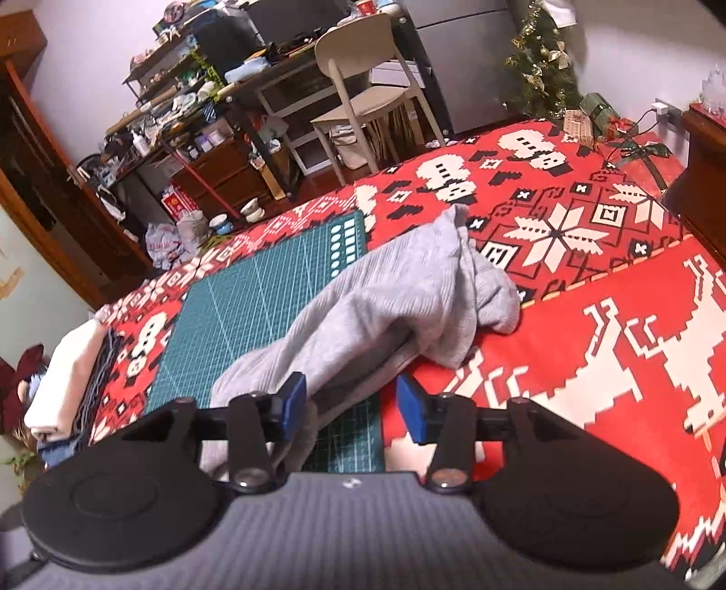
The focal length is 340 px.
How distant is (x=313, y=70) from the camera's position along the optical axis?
1592 millimetres

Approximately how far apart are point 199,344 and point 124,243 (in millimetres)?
2154

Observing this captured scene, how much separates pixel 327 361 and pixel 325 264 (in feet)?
0.71

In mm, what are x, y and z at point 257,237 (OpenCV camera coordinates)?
(-149, -96, 518)

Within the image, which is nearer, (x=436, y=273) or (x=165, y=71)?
(x=436, y=273)

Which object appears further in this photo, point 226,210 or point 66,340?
point 226,210

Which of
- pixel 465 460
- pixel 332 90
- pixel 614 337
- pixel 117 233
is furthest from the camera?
pixel 117 233

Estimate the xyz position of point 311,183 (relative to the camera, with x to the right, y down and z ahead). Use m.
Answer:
(-0.229, -0.670, 1.891)

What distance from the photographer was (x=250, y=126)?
1502 mm

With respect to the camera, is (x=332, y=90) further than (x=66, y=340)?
Yes

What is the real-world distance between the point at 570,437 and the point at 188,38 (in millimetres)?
2310

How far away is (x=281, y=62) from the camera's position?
4.331 feet

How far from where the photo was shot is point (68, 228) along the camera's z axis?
2155 millimetres

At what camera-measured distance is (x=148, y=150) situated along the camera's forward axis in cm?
167.0

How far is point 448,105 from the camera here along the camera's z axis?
141.1 centimetres

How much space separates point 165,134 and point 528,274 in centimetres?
203.8

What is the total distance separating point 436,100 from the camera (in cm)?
143.6

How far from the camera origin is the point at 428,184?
0.40 meters

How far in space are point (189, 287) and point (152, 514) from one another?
52.1 centimetres

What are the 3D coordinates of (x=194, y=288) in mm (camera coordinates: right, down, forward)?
(-244, -14, 490)

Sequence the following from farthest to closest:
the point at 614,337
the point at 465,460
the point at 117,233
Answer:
the point at 117,233 > the point at 614,337 > the point at 465,460

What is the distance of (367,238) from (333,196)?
0.506ft

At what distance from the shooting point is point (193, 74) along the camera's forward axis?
62.02 inches
